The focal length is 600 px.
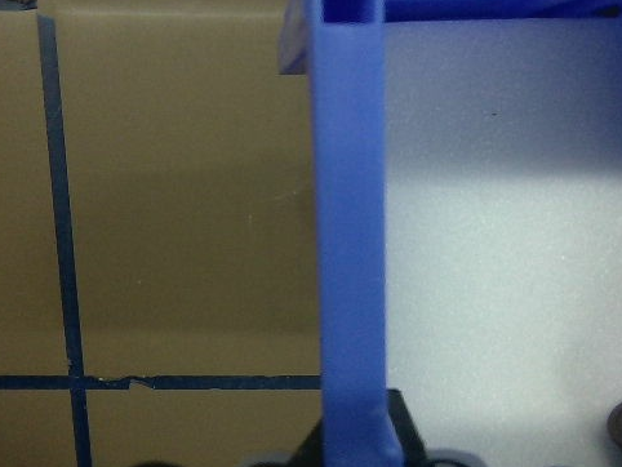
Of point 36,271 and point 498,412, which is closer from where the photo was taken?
point 498,412

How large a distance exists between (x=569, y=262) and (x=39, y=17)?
31.4 cm

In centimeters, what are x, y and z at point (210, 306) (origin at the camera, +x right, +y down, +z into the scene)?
(-6.4, 4.7, 38.6)

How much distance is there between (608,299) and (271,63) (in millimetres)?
223

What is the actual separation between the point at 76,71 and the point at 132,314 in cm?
15.3

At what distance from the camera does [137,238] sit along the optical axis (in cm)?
37.5

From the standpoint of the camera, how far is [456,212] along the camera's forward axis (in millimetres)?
218

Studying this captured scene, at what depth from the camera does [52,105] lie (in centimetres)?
35.6

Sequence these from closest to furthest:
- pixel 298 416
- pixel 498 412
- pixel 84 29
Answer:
pixel 498 412
pixel 84 29
pixel 298 416

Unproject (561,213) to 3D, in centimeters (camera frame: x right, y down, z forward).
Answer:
(9.3, -0.7, 22.0)

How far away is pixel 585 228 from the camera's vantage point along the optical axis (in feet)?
0.727

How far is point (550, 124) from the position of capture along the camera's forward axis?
0.700 feet

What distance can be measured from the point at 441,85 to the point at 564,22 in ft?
0.161

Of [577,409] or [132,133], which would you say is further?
[132,133]

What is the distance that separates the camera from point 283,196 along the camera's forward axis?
1.211 ft

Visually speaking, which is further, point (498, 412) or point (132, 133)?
point (132, 133)

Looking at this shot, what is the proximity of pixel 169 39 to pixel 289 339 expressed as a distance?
0.658ft

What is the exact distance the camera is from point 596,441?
238 mm

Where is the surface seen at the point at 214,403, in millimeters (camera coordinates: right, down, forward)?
(-64, 113, 402)

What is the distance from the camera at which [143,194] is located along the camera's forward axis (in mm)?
369

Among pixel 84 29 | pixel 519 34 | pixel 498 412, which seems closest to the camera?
pixel 519 34

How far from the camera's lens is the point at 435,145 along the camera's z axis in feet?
0.697
